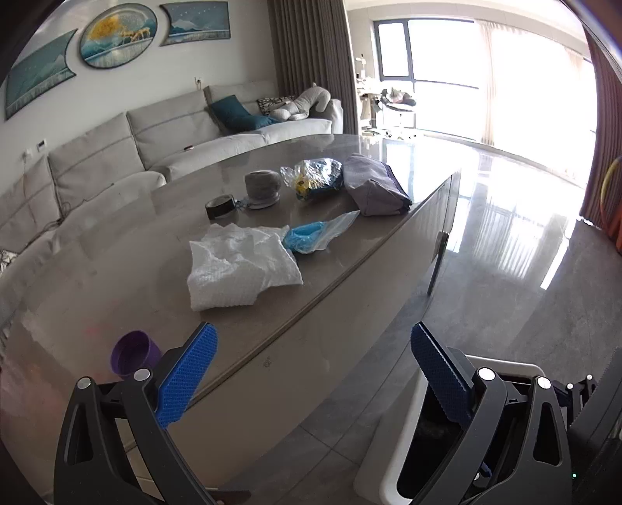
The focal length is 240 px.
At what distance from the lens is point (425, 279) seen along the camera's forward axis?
76.0 cm

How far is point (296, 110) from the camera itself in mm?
1784

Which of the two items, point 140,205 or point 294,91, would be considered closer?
point 140,205

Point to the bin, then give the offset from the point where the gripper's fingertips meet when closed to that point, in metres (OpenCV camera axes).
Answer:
(393,458), offset (0.083, 0.167, 0.040)

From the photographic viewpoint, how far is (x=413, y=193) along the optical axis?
342mm

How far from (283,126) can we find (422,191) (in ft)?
5.20

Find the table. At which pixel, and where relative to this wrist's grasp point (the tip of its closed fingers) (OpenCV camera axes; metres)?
(117, 272), offset (-0.275, -0.018, 0.126)

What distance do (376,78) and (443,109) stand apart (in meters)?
1.24

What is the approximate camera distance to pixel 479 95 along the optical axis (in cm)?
225.1

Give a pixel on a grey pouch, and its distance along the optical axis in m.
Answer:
[373,190], 0.270 m

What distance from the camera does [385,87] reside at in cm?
281.1

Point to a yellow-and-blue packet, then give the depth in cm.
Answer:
(315,183), 31.9 cm

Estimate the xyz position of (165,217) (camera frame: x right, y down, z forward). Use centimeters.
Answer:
(-27.4, -8.1, 38.3)

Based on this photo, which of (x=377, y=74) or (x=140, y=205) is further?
(x=377, y=74)

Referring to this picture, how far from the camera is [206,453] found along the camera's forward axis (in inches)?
6.13

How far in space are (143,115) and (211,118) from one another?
60.6 cm

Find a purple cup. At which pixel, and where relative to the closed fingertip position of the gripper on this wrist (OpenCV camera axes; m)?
[134, 356], offset (-0.151, 0.047, 0.021)

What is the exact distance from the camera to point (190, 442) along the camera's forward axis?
0.447 feet

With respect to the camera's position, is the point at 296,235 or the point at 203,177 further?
the point at 203,177

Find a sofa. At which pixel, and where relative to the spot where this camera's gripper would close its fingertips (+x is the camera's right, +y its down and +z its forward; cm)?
(156, 132), offset (-118.5, -101.1, 121.8)

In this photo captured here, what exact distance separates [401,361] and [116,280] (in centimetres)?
61.6

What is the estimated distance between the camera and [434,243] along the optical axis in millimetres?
501

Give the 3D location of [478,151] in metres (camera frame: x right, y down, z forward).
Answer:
(2.441, -1.599, 2.601)
